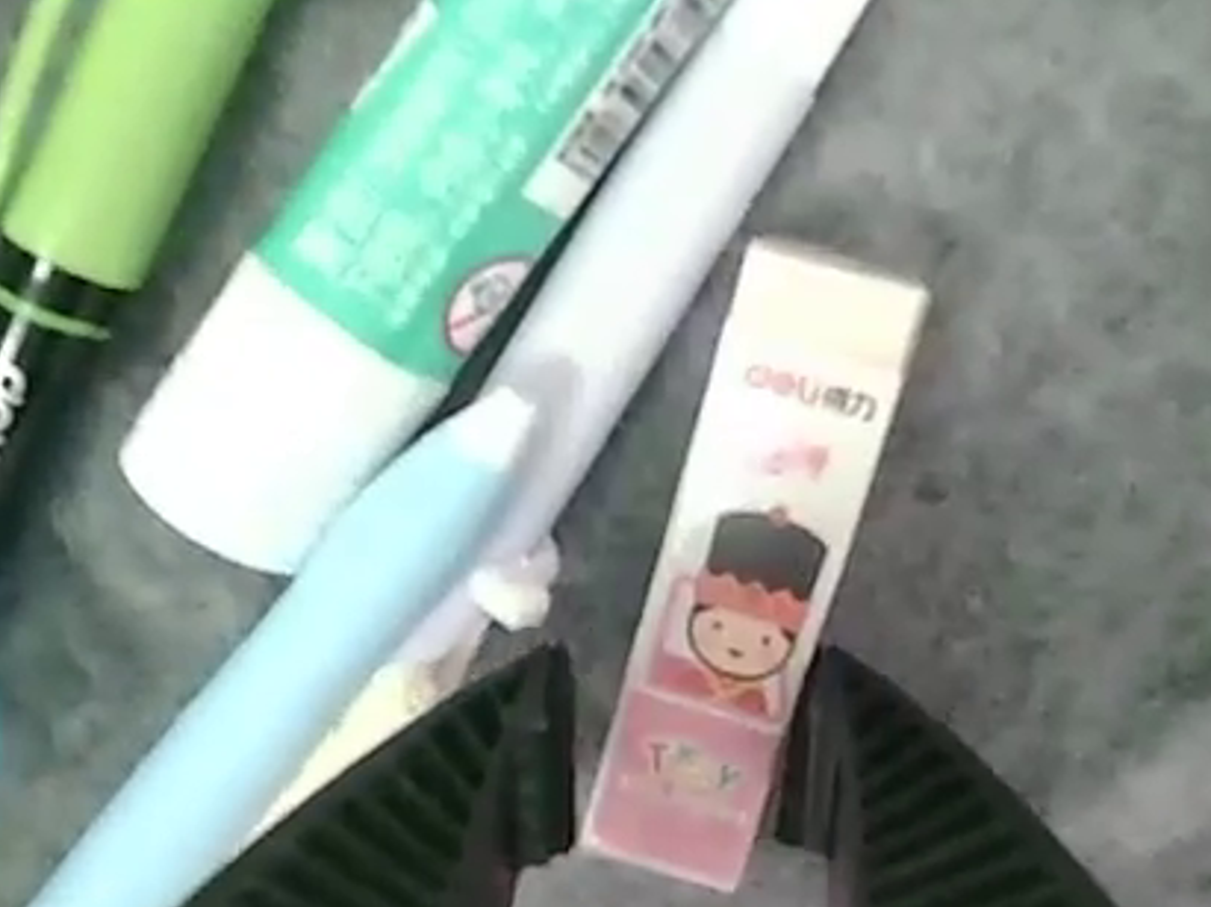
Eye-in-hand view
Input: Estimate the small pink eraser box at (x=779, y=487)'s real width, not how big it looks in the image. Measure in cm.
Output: 1.7 cm
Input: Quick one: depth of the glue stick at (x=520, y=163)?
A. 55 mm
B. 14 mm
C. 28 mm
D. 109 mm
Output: D
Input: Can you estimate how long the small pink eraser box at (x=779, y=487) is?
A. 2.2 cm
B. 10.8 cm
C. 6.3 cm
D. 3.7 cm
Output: C
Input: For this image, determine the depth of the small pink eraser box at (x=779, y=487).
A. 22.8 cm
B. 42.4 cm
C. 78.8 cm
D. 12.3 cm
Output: D
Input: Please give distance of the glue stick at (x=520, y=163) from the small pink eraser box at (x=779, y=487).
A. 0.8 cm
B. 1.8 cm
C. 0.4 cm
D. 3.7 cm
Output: D
